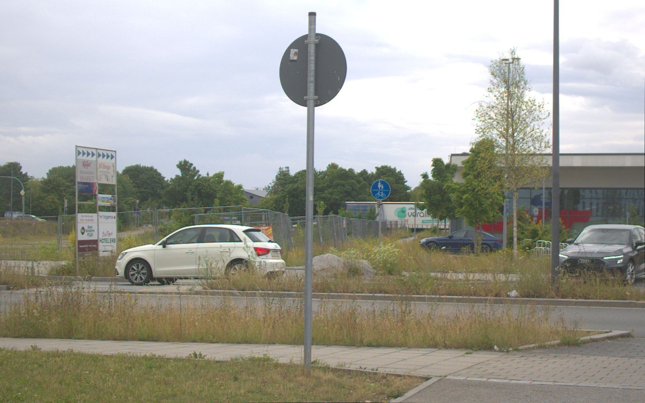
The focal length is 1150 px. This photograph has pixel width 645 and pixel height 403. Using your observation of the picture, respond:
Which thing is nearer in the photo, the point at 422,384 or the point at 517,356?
the point at 422,384

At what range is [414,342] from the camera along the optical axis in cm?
1272

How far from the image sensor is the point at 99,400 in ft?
27.1

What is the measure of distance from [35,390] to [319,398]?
7.02 feet

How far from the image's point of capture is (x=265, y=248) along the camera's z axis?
1005 inches

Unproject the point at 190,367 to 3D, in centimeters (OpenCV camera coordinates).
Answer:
(-109, 142, 967)

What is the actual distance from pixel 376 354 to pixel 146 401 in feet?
13.3

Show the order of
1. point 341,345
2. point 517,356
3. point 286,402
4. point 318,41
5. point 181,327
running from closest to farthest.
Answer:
point 286,402
point 318,41
point 517,356
point 341,345
point 181,327

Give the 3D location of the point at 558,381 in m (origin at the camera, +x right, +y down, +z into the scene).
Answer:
(2.03, 1.55, 9.79)

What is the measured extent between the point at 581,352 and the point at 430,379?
12.1 feet

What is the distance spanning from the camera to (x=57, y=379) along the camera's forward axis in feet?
29.9

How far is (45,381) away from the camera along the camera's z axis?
900 cm

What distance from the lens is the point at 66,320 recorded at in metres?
14.1

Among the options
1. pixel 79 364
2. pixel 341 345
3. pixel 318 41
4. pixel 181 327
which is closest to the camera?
pixel 318 41

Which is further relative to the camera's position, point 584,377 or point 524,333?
point 524,333

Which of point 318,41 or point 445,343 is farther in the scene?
point 445,343

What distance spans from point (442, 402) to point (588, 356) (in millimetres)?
4181

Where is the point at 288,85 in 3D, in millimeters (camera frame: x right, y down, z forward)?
(-256, -899, 9343)

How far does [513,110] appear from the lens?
117ft

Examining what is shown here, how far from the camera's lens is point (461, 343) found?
12444 mm

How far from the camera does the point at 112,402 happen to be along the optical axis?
8.20 metres

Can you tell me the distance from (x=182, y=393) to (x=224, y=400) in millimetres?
536

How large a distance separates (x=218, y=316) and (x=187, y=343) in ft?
1.93
